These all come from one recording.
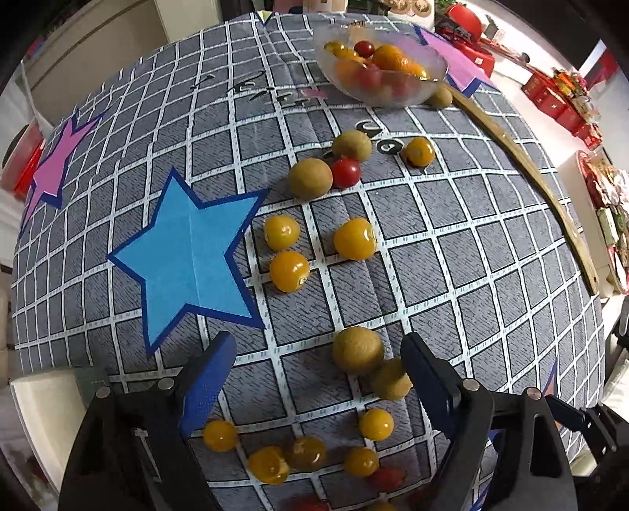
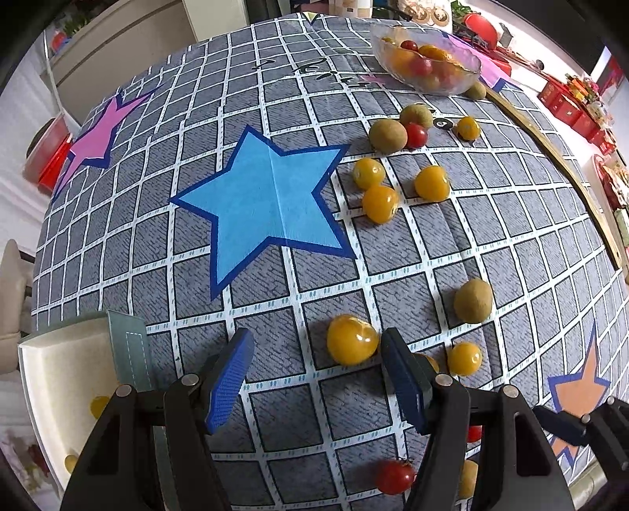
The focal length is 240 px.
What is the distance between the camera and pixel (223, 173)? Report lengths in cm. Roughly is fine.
16 centimeters.
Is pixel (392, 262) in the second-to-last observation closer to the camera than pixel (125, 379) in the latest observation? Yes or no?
No.
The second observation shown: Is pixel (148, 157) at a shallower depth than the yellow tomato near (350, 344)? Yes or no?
No.
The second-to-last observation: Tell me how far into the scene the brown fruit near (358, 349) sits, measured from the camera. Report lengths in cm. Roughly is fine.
11 centimeters.
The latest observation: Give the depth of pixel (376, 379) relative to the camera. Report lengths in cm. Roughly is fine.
12 centimeters.
